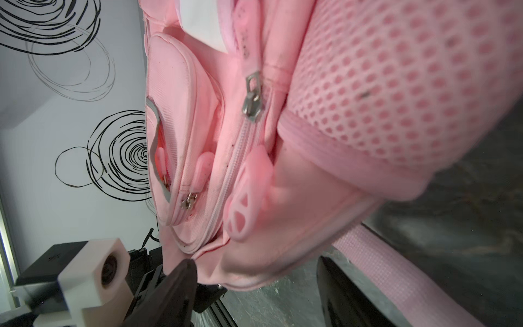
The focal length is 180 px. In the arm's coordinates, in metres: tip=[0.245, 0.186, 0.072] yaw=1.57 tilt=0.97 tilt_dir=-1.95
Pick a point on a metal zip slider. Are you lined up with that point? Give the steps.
Metal zip slider: pixel (252, 98)
Where the gripper would land, going straight down: (323, 228)
Gap right in the picture ≈ 0.005 m, ignoring height (the point only appears left of the landing spot because of the viewpoint)
Gap up in the picture ≈ 0.078 m
Picture right, in the arm's axes = (cos(yaw), sin(yaw)) = (cos(1.57), sin(1.57)) = (0.001, 1.000)
Picture up, in the arm's axes = (-sin(yaw), cos(yaw)) = (-1.000, 0.001)
Move = gap right × picture right + gap up × picture up = 0.005 × (0.001, 1.000) + 0.078 × (-1.000, 0.001) = (-0.078, 0.005) m
New position = tip + move = (0.245, 0.186) + (-0.078, 0.005) = (0.167, 0.191) m
Distance to move = √((-0.078)² + 0.005²) = 0.078 m
Lined up (within 0.02 m)? 0.078 ≥ 0.02, so no
